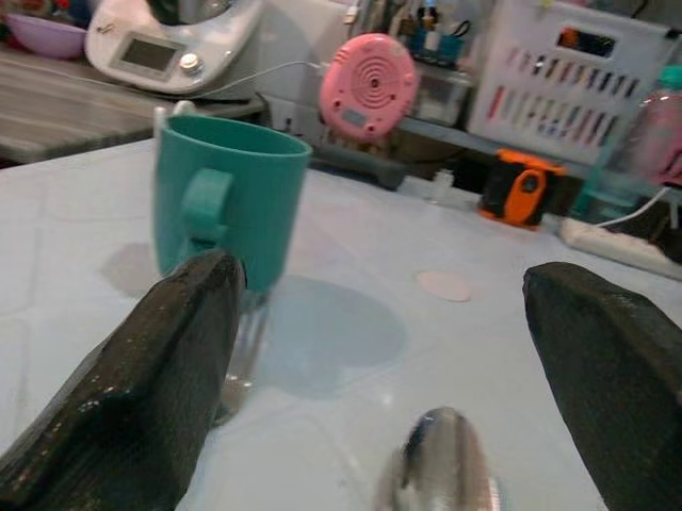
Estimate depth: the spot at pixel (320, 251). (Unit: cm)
Around 34.7 cm.
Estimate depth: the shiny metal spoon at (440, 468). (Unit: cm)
Around 15.2 cm.
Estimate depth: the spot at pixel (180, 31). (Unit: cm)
Around 78.2 cm.
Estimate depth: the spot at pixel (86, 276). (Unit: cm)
Around 24.2 cm.
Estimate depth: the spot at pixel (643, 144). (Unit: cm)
Around 56.2 cm.
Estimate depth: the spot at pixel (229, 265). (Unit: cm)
Around 9.1 cm.
